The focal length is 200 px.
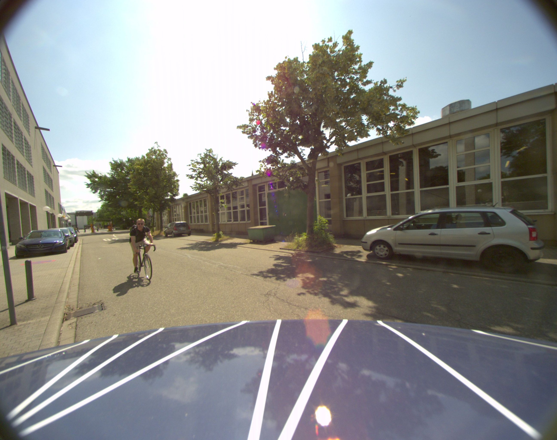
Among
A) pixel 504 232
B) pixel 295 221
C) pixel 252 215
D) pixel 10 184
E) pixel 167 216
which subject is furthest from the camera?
pixel 167 216

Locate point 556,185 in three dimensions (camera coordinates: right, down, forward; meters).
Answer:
(8.29, -1.10, 5.85)

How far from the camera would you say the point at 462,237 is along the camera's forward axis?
4581mm

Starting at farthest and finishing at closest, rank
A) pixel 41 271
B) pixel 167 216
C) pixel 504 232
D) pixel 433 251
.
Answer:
pixel 167 216 → pixel 41 271 → pixel 433 251 → pixel 504 232

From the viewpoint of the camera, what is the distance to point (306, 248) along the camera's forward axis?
8215 millimetres

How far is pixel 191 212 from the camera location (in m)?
26.5

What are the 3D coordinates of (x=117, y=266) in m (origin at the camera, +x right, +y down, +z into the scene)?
(-6.52, 1.77, 7.88)

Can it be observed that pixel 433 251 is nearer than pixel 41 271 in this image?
Yes

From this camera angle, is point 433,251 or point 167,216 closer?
point 433,251

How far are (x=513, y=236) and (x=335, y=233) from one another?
7.20 metres

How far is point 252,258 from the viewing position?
8.08 m

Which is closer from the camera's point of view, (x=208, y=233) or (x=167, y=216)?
(x=208, y=233)

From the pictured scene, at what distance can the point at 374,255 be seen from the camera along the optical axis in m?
6.10

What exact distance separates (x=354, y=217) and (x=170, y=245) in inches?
511

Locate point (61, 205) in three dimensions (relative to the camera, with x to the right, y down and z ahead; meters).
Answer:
(-68.59, -5.31, 61.66)

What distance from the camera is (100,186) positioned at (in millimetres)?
44515

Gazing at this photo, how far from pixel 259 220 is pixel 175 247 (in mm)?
6606

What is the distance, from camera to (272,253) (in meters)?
9.00

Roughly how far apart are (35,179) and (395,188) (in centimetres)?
4718

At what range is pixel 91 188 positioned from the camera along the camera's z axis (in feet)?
143

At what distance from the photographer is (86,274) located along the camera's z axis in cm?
686

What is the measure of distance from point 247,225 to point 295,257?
1036 cm

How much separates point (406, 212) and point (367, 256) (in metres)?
5.24
